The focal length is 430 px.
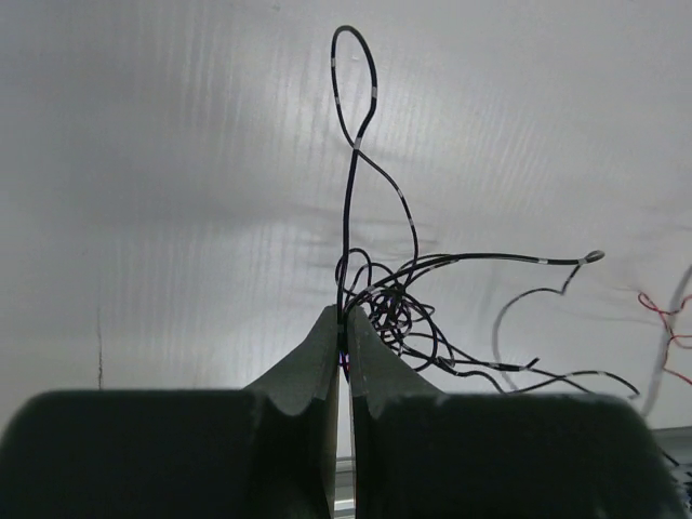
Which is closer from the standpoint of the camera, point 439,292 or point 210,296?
point 210,296

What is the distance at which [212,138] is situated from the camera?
0.170 metres

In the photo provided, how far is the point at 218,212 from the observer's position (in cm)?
18.4

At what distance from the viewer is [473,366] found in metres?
0.267

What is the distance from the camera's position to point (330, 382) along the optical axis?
88 millimetres

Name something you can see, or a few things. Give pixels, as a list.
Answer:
- red wire [662, 314]
- black strand [348, 216]

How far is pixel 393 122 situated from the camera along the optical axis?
0.184 m

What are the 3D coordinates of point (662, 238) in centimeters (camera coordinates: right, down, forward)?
(20.9, -2.0, 25.8)

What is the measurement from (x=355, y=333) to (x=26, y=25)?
14.8 centimetres

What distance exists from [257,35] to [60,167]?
9.0 centimetres

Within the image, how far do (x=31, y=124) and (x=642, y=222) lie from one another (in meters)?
0.312

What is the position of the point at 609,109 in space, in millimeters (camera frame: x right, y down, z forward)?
(141, -81, 208)

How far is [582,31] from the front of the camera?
187mm

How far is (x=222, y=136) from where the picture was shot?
170 mm

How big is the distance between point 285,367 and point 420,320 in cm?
15.2

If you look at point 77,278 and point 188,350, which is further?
point 188,350

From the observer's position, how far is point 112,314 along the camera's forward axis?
19.5 centimetres

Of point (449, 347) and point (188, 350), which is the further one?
point (449, 347)
